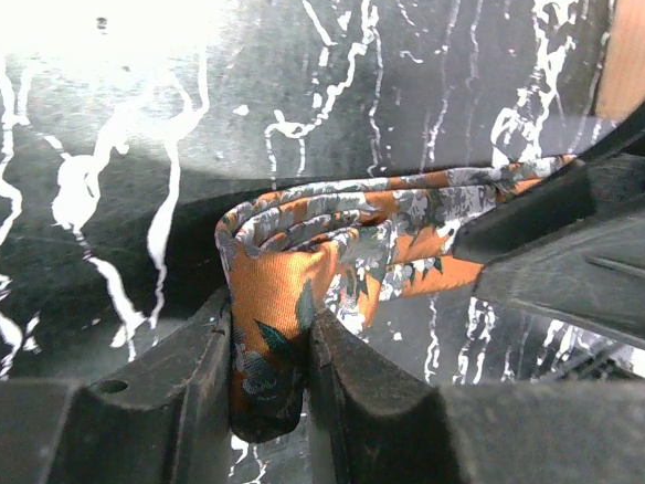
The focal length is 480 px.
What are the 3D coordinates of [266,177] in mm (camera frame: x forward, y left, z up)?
(168, 20, 23)

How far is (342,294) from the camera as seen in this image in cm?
16.1

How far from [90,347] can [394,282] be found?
0.117m

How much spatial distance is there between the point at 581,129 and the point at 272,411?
298 mm

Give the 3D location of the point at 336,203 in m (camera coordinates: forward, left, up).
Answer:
(0.177, -0.005, 0.014)

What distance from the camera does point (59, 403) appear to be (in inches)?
1.22

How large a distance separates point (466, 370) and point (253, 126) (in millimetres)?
235

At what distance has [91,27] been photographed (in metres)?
0.116

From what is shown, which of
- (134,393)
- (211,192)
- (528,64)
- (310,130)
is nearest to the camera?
(134,393)

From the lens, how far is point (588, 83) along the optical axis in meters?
0.313

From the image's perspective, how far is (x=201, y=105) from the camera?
0.143 metres

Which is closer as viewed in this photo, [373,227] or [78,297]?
[78,297]

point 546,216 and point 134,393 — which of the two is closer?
point 134,393

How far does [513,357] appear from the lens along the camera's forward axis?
0.368 metres

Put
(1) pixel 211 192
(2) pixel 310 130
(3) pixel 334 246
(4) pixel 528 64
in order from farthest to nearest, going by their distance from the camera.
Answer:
(4) pixel 528 64
(2) pixel 310 130
(1) pixel 211 192
(3) pixel 334 246

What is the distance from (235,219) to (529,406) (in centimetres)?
11.9

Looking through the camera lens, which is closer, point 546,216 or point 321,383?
point 321,383

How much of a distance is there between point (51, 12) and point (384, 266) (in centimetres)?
13.5

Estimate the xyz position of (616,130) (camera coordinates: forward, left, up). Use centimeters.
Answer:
(19.1, -11.1, 4.2)

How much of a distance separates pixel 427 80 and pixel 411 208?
60 mm

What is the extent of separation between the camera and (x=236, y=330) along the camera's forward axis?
0.116 metres

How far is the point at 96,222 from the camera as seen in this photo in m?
0.132

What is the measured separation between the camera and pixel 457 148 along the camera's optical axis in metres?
0.240
